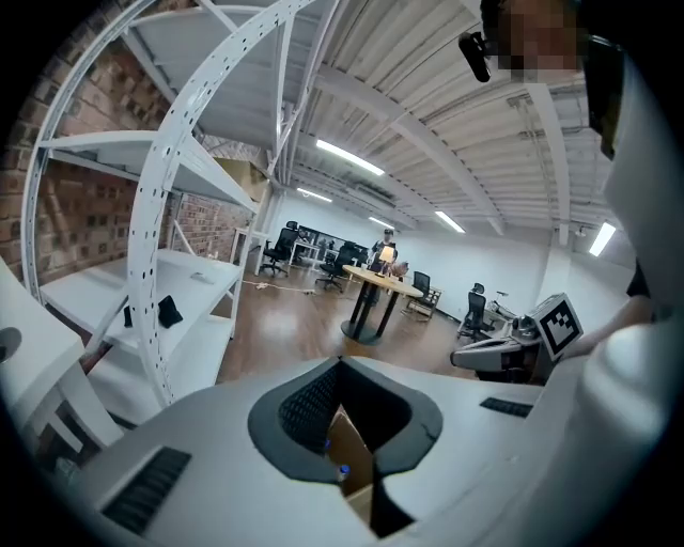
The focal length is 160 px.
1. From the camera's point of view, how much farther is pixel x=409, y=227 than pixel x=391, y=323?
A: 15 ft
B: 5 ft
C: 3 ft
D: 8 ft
D: 8 ft
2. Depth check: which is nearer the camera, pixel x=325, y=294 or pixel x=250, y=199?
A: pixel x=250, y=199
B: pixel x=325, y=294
A: pixel x=250, y=199
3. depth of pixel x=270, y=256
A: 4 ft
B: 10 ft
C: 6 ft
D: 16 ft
B: 10 ft
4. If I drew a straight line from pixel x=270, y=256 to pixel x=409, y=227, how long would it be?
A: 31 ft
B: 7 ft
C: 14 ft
C: 14 ft
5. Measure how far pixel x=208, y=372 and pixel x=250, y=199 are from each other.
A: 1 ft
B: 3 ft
B: 3 ft
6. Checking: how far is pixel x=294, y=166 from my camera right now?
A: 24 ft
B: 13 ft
B: 13 ft
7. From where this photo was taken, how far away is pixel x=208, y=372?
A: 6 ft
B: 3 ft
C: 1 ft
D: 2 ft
D: 2 ft
